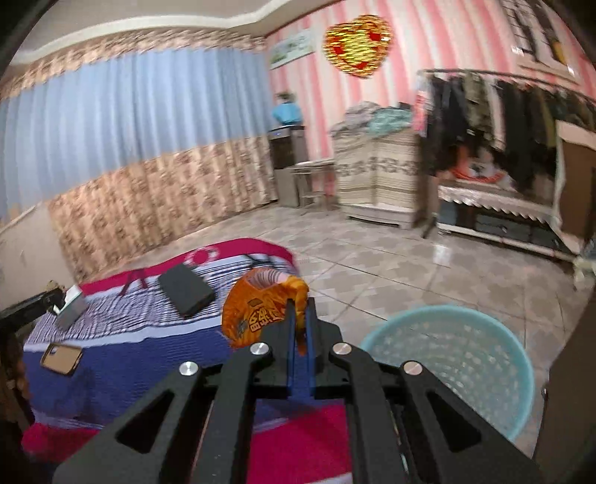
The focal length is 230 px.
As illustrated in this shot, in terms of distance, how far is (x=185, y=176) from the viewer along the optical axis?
7.511 feet

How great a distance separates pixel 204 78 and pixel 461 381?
3.18m

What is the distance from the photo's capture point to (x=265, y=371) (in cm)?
6.9

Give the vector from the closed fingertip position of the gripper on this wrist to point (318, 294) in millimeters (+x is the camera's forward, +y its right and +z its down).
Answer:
(1073, 102, 229)

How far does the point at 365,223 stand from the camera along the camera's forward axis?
2061 mm

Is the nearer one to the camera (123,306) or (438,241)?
(123,306)

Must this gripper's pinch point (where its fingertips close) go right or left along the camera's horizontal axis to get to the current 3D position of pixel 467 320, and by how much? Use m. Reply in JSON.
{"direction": "right", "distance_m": 0.255}

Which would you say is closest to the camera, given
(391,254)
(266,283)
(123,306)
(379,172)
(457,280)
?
(266,283)

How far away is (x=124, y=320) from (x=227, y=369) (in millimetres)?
434

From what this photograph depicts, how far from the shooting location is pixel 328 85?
2.18 meters

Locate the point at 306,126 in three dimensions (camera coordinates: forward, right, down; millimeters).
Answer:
(2655, 90, -1498)

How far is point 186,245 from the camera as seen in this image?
215.7cm

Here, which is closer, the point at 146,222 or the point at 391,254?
the point at 391,254

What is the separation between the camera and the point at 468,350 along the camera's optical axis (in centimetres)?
26.5

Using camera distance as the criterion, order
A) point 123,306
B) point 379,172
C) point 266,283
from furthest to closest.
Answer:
point 379,172 > point 123,306 > point 266,283

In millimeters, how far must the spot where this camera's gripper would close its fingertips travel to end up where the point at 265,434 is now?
158

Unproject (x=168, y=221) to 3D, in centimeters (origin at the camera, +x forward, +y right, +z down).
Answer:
(226.4, -146.1, -25.4)

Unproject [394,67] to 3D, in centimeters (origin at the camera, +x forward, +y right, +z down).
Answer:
(159.6, 93.3, -172.1)

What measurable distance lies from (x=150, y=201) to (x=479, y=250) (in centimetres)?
305.8

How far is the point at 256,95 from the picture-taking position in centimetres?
257.9

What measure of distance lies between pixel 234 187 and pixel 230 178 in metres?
0.14

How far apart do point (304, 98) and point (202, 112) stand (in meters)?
1.26

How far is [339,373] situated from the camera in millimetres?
69

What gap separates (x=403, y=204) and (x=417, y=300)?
98.4 centimetres

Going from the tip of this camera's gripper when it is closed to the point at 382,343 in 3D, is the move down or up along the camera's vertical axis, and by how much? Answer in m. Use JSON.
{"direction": "down", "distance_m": 0.103}

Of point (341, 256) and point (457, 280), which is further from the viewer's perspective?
point (341, 256)

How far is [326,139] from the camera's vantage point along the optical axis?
253.6cm
